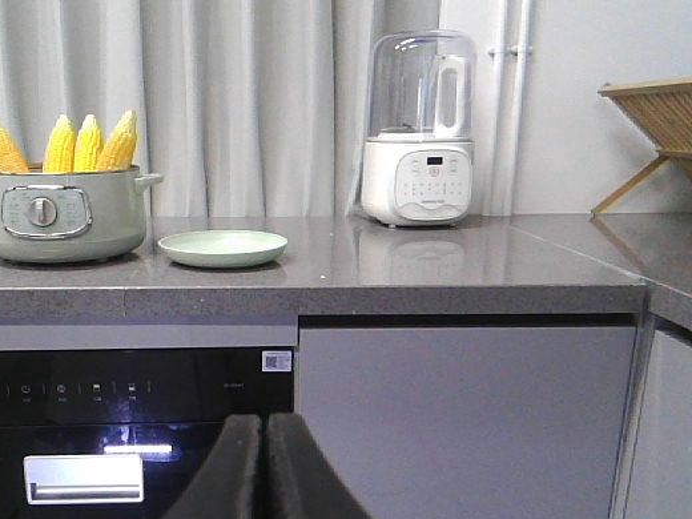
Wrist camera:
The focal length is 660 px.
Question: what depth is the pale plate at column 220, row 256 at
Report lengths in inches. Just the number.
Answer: 36.2

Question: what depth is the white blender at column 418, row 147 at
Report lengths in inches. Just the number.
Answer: 48.8

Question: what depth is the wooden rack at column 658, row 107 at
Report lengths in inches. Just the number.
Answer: 49.0

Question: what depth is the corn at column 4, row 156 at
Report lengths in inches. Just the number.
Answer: 39.2

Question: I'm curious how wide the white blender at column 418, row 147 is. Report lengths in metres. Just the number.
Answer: 0.214

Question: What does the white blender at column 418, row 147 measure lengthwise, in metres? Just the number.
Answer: 0.362

